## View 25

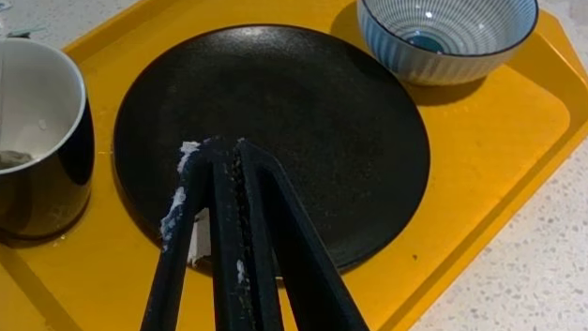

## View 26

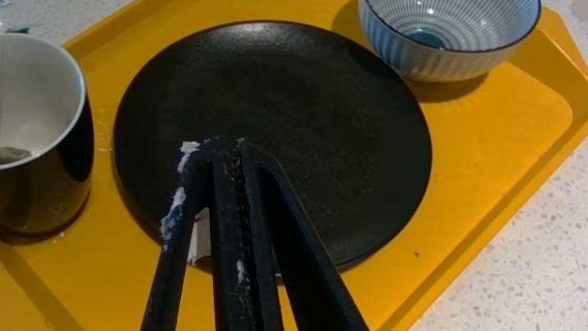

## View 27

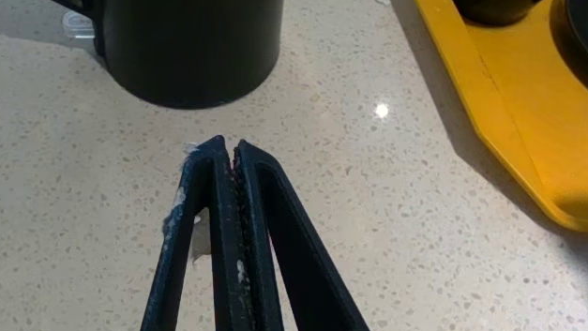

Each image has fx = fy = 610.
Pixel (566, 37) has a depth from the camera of five hundred twenty-three millimetres.
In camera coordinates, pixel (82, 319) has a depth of three hundred thirty-nine millimetres.
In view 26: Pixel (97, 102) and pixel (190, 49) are seventy-eight millimetres apart.
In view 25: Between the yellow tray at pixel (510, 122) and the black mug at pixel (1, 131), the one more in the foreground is the black mug.
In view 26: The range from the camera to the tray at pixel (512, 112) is four hundred seventy-three millimetres.
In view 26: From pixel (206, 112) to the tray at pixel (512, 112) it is two hundred eighteen millimetres.
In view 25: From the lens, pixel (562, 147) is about four hundred forty-six millimetres away.
